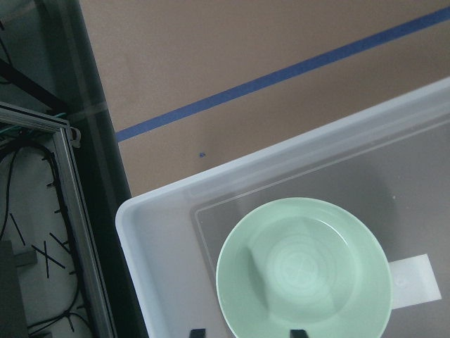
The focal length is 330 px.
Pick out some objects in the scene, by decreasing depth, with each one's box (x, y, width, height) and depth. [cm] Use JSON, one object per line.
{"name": "light green plate", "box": [216, 198, 176, 140], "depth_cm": 27.1}
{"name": "white plastic bin", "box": [116, 78, 334, 260], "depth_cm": 26.3}
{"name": "blue tape strip", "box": [116, 6, 334, 136], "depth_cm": 26.2}

